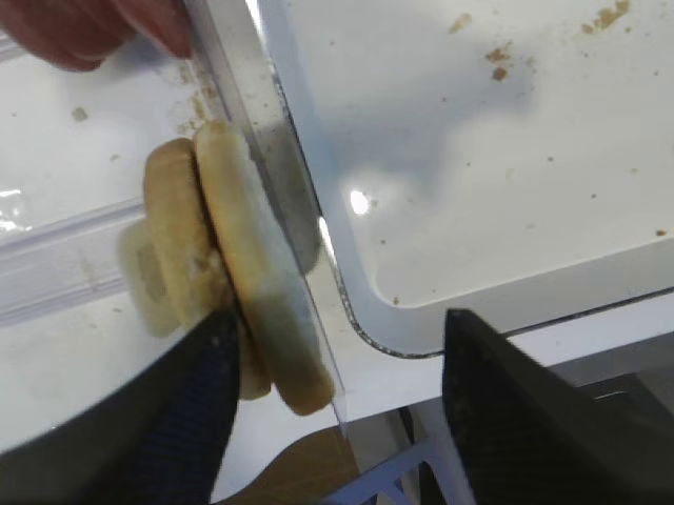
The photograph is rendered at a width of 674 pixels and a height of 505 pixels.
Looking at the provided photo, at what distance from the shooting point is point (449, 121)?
0.207m

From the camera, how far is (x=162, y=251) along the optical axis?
0.134 metres

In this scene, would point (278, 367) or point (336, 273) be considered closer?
point (278, 367)

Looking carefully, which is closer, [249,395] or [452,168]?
[249,395]

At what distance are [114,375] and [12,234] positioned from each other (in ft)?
0.252

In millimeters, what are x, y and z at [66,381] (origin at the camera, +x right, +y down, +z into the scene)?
(-125, 71, 241)

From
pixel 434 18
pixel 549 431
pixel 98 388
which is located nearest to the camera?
pixel 549 431

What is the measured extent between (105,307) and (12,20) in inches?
5.03

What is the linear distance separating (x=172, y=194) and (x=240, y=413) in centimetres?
15.1

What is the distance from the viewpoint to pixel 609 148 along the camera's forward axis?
0.701 feet

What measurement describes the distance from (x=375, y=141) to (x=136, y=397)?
15.0 cm

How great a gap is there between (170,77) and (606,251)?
197 mm

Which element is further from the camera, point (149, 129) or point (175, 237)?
point (149, 129)

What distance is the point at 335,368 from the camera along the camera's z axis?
0.800ft

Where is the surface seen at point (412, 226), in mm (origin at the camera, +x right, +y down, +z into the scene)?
(32, -1, 221)

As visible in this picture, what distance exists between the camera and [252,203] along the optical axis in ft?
0.413

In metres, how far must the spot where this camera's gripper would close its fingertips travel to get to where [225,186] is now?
0.048

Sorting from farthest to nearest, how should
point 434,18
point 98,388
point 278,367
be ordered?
point 98,388
point 434,18
point 278,367

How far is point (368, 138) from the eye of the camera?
0.208 m

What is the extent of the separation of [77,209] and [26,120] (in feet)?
0.128

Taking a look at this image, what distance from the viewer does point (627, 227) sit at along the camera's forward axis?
0.225 meters

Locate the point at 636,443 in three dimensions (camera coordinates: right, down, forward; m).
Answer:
(0.037, 0.027, 0.065)

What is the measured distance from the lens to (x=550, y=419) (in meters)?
0.072

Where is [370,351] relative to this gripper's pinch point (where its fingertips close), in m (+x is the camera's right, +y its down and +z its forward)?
(0.014, 0.030, 0.121)

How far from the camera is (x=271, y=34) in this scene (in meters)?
0.195

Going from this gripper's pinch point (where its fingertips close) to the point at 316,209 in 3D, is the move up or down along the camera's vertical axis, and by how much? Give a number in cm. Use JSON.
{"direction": "up", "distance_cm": 3.6}

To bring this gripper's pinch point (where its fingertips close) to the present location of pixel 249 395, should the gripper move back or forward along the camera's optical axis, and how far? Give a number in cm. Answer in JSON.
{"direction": "forward", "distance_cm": 2.6}
